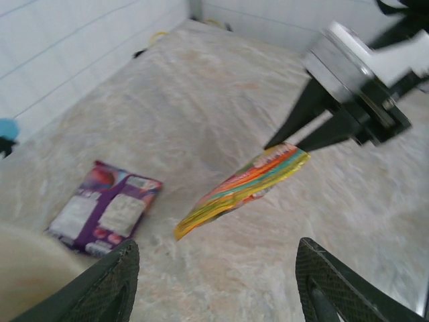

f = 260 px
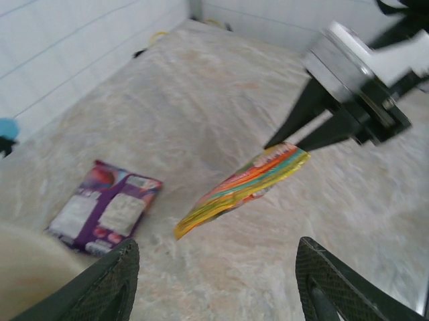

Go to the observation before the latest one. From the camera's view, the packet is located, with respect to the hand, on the right.
